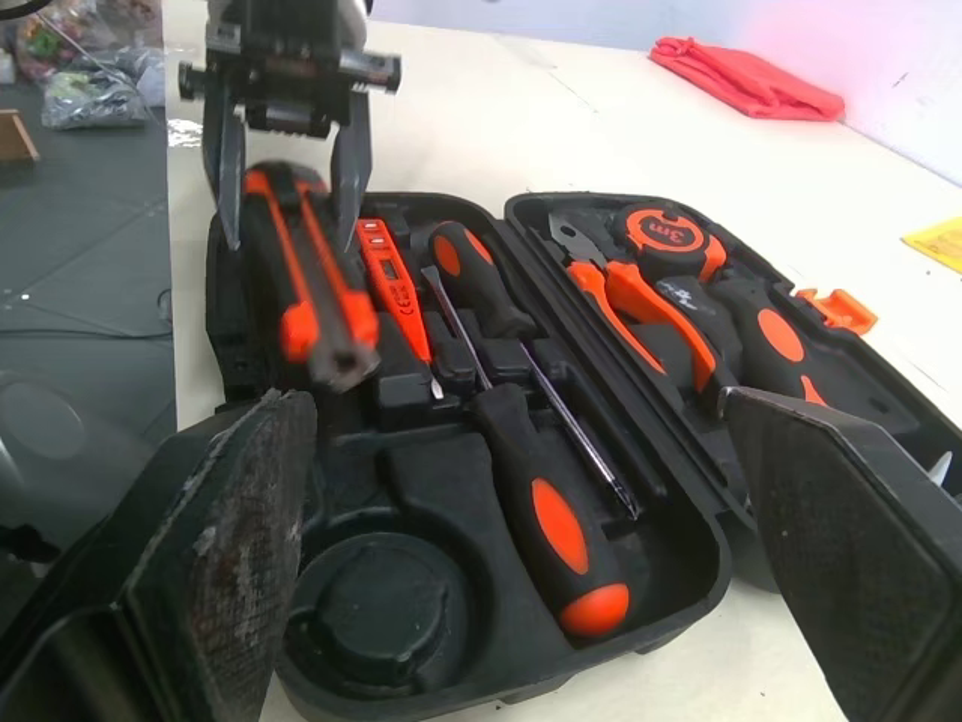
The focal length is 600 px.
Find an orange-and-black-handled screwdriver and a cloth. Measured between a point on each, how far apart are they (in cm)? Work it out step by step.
Orange-and-black-handled screwdriver: pixel (466, 263), depth ≈ 29.1 cm
Cloth: pixel (740, 78), depth ≈ 71.2 cm
Offset across the image ≈ 43.2 cm
Depth offset = 71.2 − 29.1 = 42.1 cm
Straight-line distance = √(offset across the image² + depth offset²) = √(43.2² + 42.1²) = 60.3 cm
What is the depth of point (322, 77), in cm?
23.9
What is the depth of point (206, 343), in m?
0.243
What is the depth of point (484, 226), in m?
0.324
